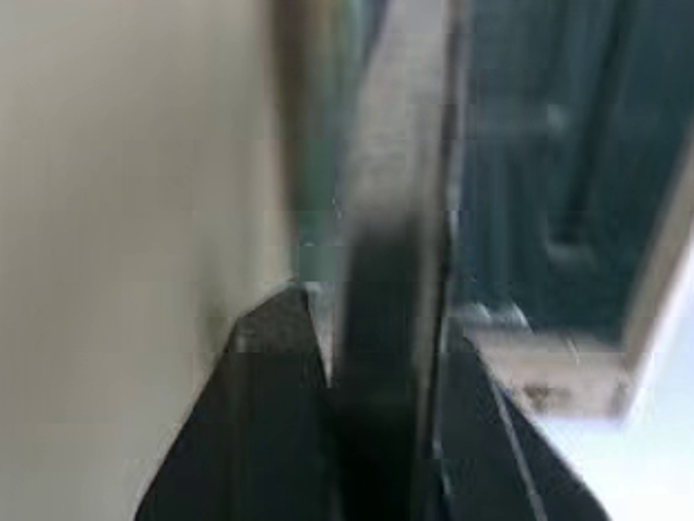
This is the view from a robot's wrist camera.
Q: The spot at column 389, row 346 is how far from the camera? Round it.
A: 0.06 m
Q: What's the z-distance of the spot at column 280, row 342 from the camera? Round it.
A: 0.08 m
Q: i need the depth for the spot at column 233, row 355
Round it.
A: 0.07 m
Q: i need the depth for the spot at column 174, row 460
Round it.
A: 0.07 m
